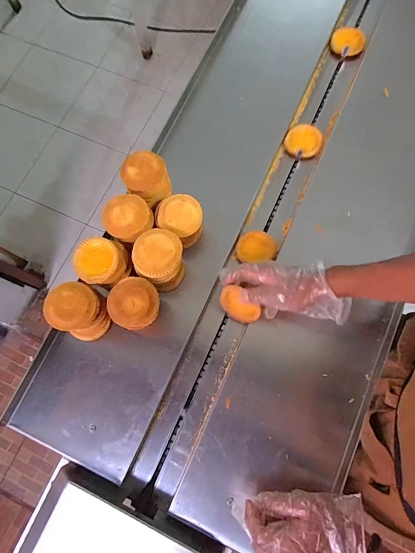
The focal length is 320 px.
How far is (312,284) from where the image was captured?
428 millimetres

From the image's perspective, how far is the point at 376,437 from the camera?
0.396 meters

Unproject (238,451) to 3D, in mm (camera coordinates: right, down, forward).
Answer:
(47, 264, 467)

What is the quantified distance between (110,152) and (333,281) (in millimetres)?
1432

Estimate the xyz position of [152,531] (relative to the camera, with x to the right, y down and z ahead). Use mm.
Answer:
(-76, 350, 417)

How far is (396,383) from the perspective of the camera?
40.6 centimetres

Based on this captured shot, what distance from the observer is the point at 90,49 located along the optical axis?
1620mm

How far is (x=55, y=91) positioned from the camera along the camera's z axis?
64.95 inches

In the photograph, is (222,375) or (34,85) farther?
(34,85)

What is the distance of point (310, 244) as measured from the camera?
1.910 ft

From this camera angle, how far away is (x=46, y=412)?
49.9cm

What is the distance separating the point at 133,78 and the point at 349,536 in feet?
6.246

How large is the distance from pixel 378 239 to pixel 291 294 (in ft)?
0.784

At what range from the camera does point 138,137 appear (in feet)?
5.216

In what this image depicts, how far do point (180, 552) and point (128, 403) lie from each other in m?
0.211

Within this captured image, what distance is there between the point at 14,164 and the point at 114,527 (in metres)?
1.590

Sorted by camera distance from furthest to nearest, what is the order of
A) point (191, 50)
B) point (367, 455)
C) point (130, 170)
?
point (191, 50)
point (130, 170)
point (367, 455)

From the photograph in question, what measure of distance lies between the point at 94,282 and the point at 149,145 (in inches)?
51.22

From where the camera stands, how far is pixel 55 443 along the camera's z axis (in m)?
0.488

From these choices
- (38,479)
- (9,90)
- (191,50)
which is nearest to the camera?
(38,479)

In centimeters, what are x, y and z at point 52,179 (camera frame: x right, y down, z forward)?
(-72.2, -44.7, 153.8)

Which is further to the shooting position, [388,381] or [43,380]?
[43,380]

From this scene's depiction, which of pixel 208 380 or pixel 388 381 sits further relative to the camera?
pixel 208 380
